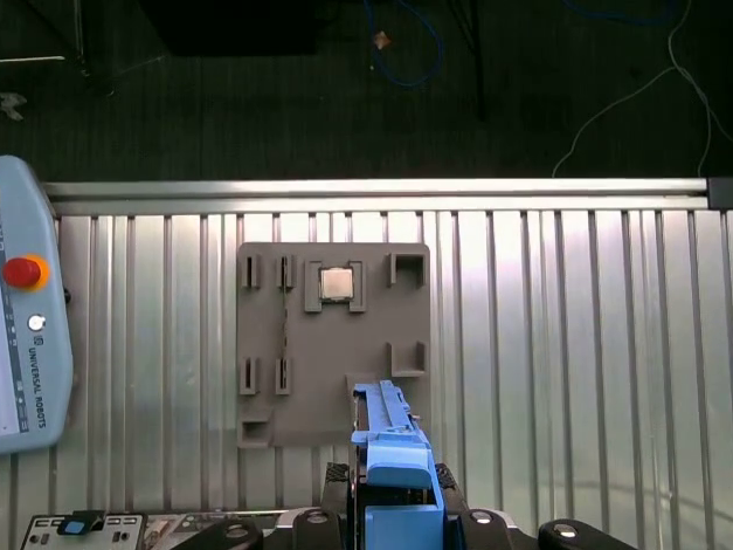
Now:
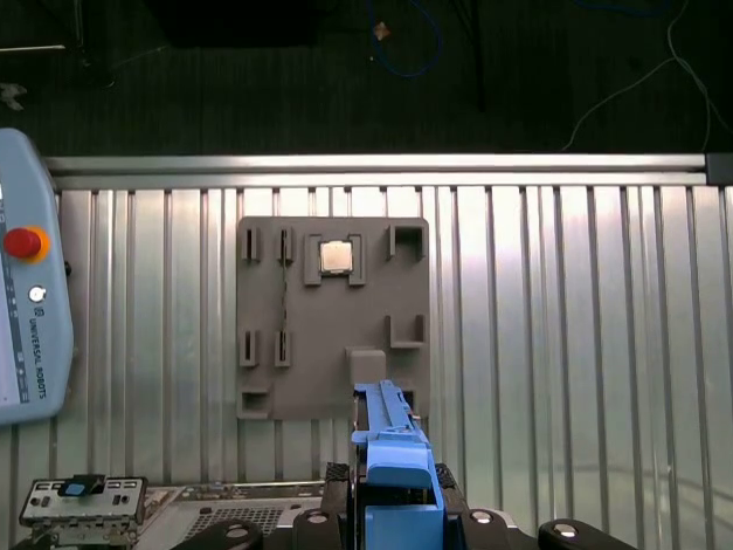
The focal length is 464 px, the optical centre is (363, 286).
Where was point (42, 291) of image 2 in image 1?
[41, 320]
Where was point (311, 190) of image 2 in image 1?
[311, 215]
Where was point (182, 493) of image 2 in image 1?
[183, 522]
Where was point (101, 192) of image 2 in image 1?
[100, 218]
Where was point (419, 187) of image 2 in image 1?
[419, 212]
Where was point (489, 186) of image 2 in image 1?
[490, 211]
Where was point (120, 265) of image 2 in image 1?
[120, 291]
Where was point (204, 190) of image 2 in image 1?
[203, 215]
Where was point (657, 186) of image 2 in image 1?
[659, 210]
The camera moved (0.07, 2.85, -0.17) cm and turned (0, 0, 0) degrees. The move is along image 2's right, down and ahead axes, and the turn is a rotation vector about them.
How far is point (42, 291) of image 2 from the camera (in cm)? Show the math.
Same point in image 1: (41, 320)
Lens distortion: small
With the camera's turn undone = (41, 320) rotated by (0, 0, 0) degrees = (41, 320)
Parallax in y = 320 − 291 = 29 px
Pixels from centre = 320 − 286 = 34 px
Depth = (focal length × move down − pixels from centre × move ahead) / parallax = (464 × 2.85 − 34 × (-0.17)) / 29 = (1322.4 − (-5.78)) / 29 = 1328.18 / 29 = 45.8 cm
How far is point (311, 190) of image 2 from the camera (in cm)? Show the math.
Same point in image 1: (311, 215)
Lens distortion: small
With the camera's turn undone = (311, 215) rotated by (0, 0, 0) degrees = (311, 215)
Parallax in y = 215 − 190 = 25 px
Pixels from centre = 215 − 286 = -71 px
Depth = (focal length × move down − pixels from centre × move ahead) / parallax = (464 × 2.85 − (-71) × (-0.17)) / 25 = (1322.4 − 12.07) / 25 = 1310.33 / 25 = 52.4 cm
